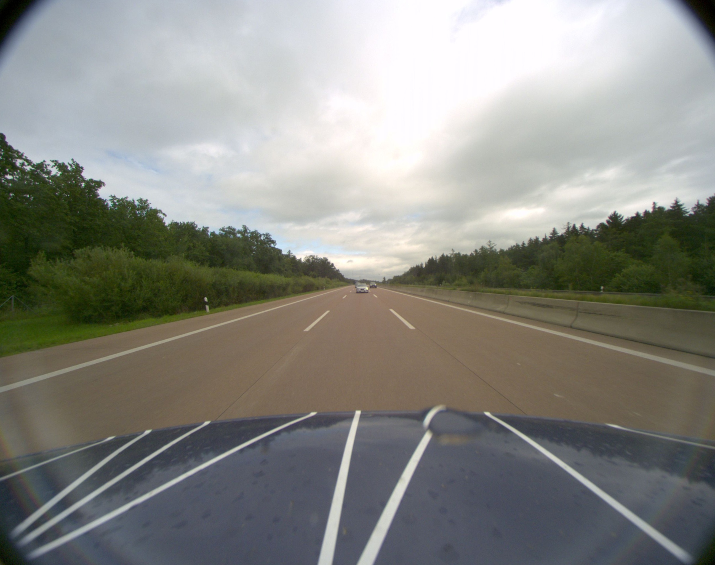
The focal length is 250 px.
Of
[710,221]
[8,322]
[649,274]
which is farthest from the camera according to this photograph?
[710,221]

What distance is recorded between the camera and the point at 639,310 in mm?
6046

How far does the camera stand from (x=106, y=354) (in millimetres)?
6589

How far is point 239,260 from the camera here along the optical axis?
56595 millimetres

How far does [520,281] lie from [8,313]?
8251 centimetres

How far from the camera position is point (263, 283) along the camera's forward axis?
102 ft

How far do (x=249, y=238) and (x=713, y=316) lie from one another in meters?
80.8

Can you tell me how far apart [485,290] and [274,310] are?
12.8 m

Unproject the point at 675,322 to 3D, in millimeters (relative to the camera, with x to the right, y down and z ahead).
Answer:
(6479, 754, 5143)

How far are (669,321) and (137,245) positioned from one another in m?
53.6

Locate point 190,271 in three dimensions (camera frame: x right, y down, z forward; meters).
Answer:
(-12.31, -1.04, 18.36)

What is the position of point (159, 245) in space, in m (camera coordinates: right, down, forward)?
(-34.14, -6.79, 42.95)

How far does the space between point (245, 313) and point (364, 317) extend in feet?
25.7

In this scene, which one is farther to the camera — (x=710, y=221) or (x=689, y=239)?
(x=689, y=239)

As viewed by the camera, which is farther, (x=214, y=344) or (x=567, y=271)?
(x=567, y=271)

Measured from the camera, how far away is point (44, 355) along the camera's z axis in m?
6.71

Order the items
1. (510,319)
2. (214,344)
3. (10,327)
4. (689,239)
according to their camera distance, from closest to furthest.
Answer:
(214,344) < (510,319) < (10,327) < (689,239)

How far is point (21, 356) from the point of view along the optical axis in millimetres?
6735

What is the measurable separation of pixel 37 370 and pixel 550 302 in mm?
14169

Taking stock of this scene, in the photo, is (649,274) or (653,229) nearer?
(649,274)

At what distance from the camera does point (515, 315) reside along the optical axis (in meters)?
10.2

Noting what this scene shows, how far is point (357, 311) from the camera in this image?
1445 cm

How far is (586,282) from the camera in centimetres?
4598
